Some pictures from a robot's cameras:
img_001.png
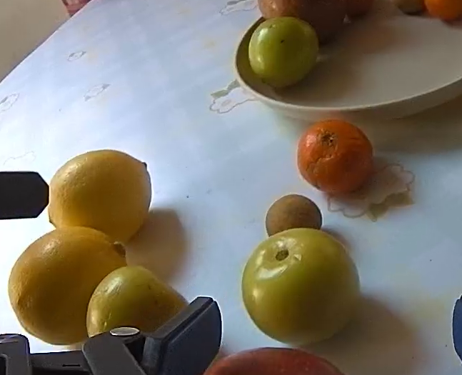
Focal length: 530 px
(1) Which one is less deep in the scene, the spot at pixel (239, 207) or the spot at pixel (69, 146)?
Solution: spot at pixel (239, 207)
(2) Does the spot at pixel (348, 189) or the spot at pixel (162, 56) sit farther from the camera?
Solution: spot at pixel (162, 56)
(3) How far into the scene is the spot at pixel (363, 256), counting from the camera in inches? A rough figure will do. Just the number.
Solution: 10
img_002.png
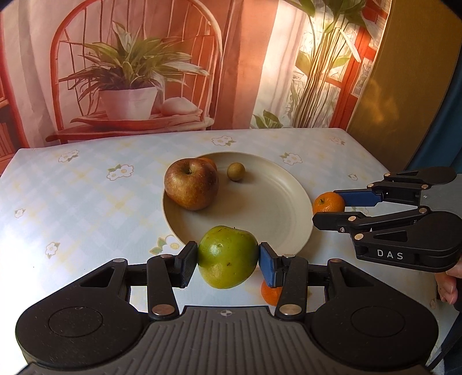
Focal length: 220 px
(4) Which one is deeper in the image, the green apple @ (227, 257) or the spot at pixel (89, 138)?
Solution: spot at pixel (89, 138)
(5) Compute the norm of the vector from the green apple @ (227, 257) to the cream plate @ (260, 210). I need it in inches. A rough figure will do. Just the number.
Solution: 7
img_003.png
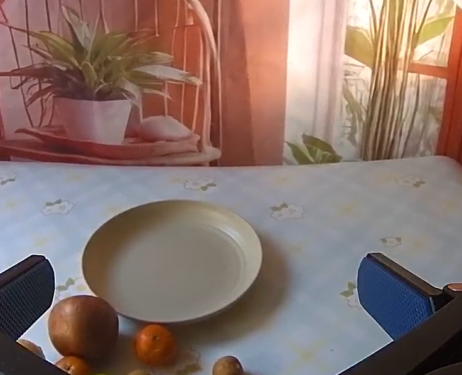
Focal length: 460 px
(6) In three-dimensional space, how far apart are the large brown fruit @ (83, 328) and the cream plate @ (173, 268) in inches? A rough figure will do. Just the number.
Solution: 6
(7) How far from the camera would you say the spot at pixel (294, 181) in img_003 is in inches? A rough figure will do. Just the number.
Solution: 26
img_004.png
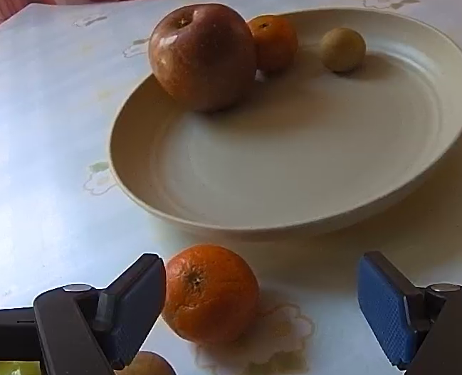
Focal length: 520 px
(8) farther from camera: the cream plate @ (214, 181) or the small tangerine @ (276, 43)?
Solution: small tangerine
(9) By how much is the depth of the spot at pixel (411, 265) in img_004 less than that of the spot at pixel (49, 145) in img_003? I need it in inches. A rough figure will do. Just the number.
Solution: 24
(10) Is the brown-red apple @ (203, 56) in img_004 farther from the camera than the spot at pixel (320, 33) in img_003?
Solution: No
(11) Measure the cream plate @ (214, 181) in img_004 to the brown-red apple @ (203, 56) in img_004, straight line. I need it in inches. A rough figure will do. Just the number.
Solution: 3
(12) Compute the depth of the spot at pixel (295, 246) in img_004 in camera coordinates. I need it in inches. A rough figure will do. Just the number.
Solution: 9
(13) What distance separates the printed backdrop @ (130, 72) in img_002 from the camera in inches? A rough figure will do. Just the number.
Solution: 15
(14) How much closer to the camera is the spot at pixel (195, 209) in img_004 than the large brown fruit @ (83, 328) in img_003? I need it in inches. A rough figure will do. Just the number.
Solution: 5
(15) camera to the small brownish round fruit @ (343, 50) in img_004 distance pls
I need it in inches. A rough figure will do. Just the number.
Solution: 12
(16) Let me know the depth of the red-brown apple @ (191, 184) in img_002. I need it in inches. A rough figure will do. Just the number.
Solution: 9
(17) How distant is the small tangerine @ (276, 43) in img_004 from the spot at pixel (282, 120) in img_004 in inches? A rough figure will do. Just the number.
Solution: 2
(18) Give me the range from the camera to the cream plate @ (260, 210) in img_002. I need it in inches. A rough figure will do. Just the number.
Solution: 12
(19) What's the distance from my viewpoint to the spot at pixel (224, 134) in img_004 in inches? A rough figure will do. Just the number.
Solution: 12
